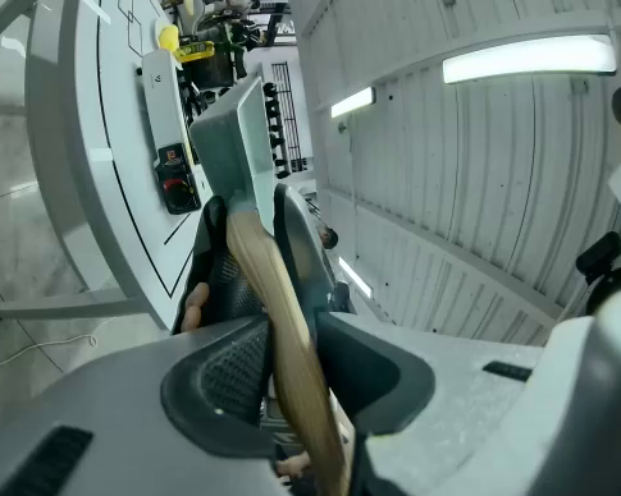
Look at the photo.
If I'm looking through this camera, how far away is pixel [324, 152]? A rough figure will do. -> 4.0 m
If I'm looking through this camera, how far away is pixel [342, 99]? A rough figure will do. -> 2.4 m
If I'm looking through this camera, how far away is pixel [237, 69]? A rough figure will do. -> 1.5 m
If I'm looking through this camera, how far away is pixel [389, 118]? A rough figure will do. -> 2.0 m
If I'm looking through this camera, how far away is pixel [174, 102]? A rough figure will do. -> 0.2 m
If I'm looking through this camera, how far away is pixel [357, 128]? A rough figure will do. -> 2.7 m
how far away is pixel [316, 175] from the camera in this shot
A rough figure will do. -> 4.3 m
Pixel [174, 102] and pixel [316, 175]: distance? A rough figure will do. -> 4.3 m
